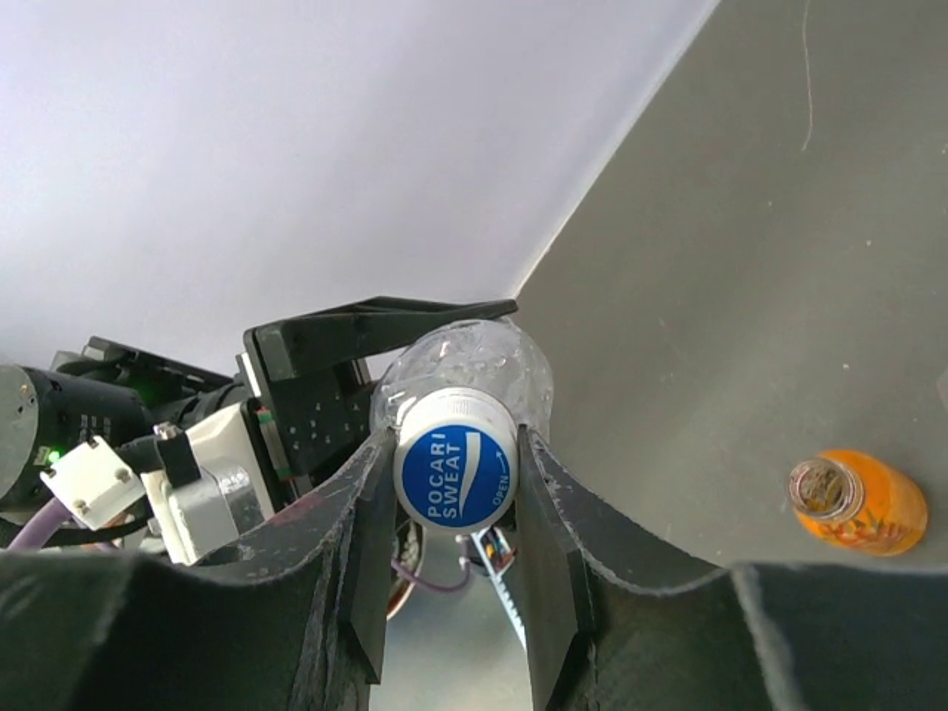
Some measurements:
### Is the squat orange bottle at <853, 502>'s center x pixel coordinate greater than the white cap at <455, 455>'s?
Yes.

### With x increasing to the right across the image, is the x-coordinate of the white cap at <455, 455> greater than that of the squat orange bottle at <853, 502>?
No.

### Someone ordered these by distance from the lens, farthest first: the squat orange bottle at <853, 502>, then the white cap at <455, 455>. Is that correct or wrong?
Correct.

